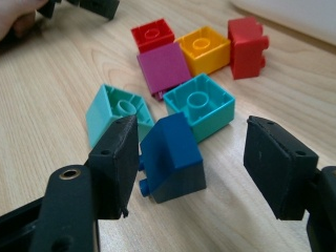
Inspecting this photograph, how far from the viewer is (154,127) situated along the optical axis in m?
0.117

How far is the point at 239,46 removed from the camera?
0.149 metres

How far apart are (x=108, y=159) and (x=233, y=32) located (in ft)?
0.423

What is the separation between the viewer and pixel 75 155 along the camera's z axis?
15.6 centimetres

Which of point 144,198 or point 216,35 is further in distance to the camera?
point 216,35

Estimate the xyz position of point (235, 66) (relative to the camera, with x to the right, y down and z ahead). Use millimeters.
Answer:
(48, -42, 161)

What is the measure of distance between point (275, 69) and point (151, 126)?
0.104 meters

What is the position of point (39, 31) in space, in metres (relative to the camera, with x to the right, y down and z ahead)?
(-0.161, -0.118, 0.289)

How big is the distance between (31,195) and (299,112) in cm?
17.7

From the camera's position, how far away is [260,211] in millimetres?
112

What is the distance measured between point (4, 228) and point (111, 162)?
0.032 meters

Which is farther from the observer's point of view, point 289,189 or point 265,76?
point 265,76

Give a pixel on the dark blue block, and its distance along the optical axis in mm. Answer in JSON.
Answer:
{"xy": [172, 158], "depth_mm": 104}

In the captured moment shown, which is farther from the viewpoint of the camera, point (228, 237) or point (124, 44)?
point (124, 44)

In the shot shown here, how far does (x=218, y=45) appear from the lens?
174 mm

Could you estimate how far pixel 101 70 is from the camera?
212mm

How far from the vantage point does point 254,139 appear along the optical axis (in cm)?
9.2

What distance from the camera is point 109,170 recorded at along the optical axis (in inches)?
2.81
